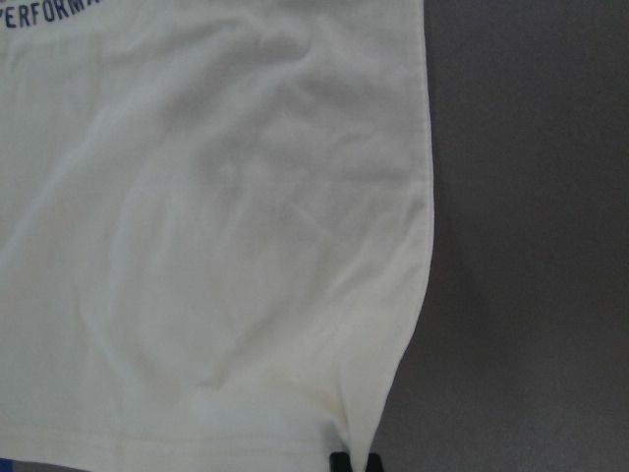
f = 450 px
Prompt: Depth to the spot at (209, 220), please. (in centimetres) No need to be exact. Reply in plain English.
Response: Relative to the camera, the spot at (209, 220) sits at a depth of 21 cm.

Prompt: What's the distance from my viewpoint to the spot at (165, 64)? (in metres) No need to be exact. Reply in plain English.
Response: Looking through the camera, the spot at (165, 64) is about 0.21 m away.

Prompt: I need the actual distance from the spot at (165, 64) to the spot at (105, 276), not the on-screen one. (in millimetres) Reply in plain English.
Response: Measured point to point, the spot at (165, 64) and the spot at (105, 276) are 106 mm apart.

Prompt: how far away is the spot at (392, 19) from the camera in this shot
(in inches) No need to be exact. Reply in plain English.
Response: Seen from the camera, the spot at (392, 19) lies at a depth of 7 in.

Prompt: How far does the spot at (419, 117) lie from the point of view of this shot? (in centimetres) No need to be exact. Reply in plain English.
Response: The camera sees the spot at (419, 117) at a depth of 19 cm.

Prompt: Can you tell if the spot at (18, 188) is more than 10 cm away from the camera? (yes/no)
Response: yes

